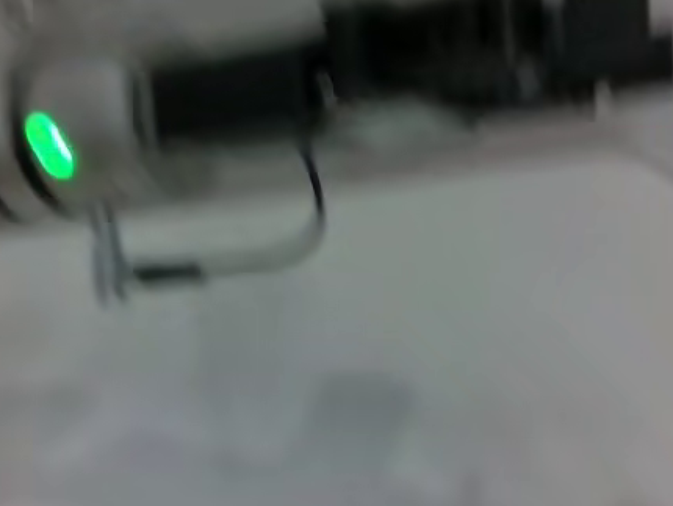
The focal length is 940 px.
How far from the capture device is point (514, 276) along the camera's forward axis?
0.529 m

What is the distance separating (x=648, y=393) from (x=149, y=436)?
0.709 feet

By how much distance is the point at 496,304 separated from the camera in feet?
1.651

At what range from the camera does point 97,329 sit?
1.613 feet

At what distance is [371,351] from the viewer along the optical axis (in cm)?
46.0

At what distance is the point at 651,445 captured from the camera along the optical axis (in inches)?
15.24

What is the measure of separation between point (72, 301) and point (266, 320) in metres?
0.114

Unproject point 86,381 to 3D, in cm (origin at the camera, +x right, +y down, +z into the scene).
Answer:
(-12.0, 6.2, 45.1)

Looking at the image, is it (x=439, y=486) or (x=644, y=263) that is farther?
(x=644, y=263)

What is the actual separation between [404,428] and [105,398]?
13.9 cm

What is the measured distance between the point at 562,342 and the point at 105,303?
0.781 ft

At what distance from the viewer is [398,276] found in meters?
0.527

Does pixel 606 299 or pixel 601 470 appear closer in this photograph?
pixel 601 470

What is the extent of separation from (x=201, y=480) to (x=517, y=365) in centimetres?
16.1

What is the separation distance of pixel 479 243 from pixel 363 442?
0.659 feet

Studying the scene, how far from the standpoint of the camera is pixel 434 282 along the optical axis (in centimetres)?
52.1

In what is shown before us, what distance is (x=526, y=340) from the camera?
471 millimetres

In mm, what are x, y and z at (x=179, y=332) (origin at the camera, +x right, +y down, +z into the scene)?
(-81, 41, 483)

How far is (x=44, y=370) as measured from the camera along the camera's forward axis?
0.461 m

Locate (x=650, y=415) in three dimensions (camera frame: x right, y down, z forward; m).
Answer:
(0.130, 0.068, 0.404)
